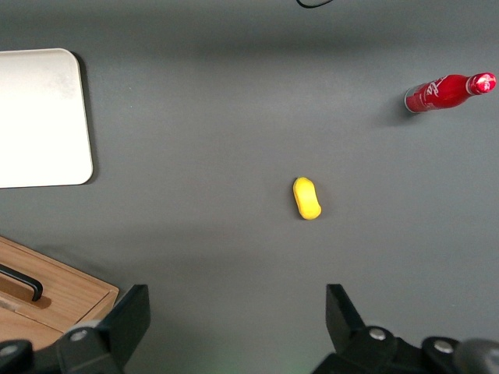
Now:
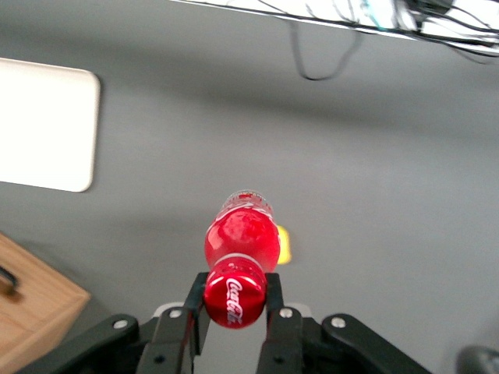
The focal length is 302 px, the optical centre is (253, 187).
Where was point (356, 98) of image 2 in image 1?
[365, 18]
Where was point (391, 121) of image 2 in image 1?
[409, 37]
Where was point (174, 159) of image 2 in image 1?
[176, 128]
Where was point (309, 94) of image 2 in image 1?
[311, 24]
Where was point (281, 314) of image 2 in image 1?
on the gripper
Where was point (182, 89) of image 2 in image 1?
[169, 47]
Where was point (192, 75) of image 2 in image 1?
[177, 29]
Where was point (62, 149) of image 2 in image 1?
[56, 141]
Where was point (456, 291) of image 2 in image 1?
out of view
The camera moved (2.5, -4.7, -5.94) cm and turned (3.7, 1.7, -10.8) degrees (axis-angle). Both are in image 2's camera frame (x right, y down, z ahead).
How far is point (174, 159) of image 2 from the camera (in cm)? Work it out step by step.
Match in image 1: (176, 128)
Lens distortion: small
Corrected for the turn = (176, 128) rotated by (-3.7, -1.7, 10.8) degrees = (178, 133)
Disparity in y = 133 - 159 = -26 px
Pixels from centre = 133 - 187 = -54 px
Depth = (focal length * move down - pixels from centre * move ahead) / disparity = (302 * (-4.7) - (-54) * (-5.94)) / (-26) = (-1419.4 - 320.76) / (-26) = -1740.16 / (-26) = 66.9 cm
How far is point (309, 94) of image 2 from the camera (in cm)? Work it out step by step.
Match in image 1: (311, 24)
Lens distortion: small
Corrected for the turn = (311, 24) rotated by (-3.7, -1.7, 10.8) degrees = (327, 61)
Disparity in y = 61 - 94 = -33 px
Pixels from centre = 61 - 187 = -126 px
Depth = (focal length * move down - pixels from centre * move ahead) / disparity = (302 * (-4.7) - (-126) * (-5.94)) / (-33) = (-1419.4 - 748.44) / (-33) = -2167.84 / (-33) = 65.7 cm
